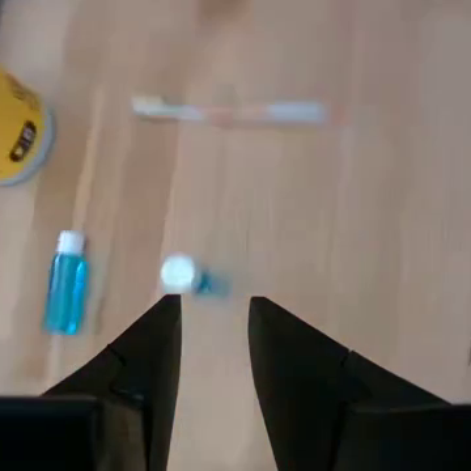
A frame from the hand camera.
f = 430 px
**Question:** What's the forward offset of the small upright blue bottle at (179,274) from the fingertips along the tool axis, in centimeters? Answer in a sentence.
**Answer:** The axial distance from the jaws to the small upright blue bottle at (179,274) is 14.9 centimeters.

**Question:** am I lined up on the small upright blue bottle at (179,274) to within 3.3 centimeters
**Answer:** No.

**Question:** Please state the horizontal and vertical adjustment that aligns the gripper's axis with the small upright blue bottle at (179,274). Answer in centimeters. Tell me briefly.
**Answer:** You'd move 0.7 centimeters left and 5.7 centimeters down.

